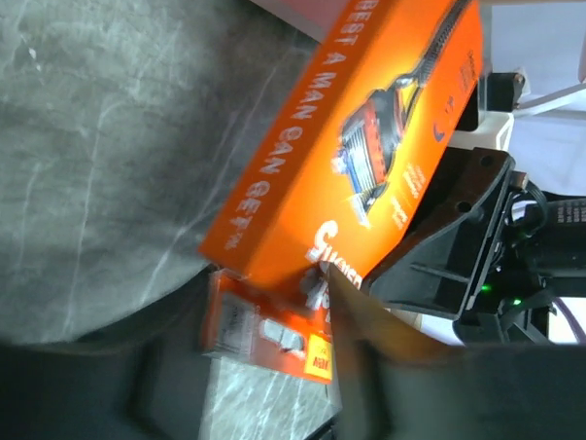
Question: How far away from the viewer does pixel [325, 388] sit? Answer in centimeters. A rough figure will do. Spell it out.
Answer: forty-nine centimetres

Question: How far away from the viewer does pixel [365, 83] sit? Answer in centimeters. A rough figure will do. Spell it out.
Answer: thirteen centimetres

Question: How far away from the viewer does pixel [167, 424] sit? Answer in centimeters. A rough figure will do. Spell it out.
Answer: seven centimetres

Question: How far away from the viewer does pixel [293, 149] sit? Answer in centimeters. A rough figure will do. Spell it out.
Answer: twelve centimetres

